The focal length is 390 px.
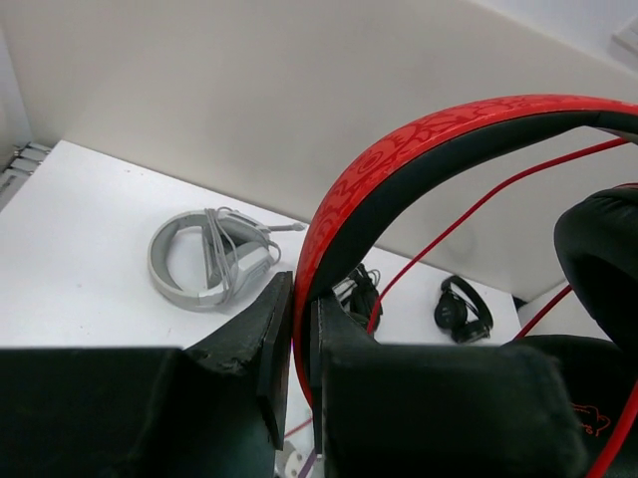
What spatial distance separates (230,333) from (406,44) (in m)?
0.571

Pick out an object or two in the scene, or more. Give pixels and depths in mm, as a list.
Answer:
- red headband (399, 149): 107 mm

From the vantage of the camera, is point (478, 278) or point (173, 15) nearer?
point (173, 15)

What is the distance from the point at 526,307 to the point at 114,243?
985 millimetres

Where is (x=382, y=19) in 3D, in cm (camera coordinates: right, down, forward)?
(8.6, -30.4, 52.9)

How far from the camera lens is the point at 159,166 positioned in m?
0.774

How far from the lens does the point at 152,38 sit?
1.886 ft

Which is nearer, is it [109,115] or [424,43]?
[424,43]

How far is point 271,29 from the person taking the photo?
551 millimetres

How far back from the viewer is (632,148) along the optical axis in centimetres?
65.3

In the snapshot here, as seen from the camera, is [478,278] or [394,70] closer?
[394,70]

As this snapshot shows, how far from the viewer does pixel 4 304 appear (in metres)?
0.541

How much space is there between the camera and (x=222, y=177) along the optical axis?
0.784 meters

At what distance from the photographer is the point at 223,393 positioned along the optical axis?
0.051 m

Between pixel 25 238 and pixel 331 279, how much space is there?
67.1 cm

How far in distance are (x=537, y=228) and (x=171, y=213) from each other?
2.449 ft

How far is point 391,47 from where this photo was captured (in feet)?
1.829

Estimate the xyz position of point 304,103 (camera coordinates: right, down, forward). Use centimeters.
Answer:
(-2.4, -22.8, 63.9)
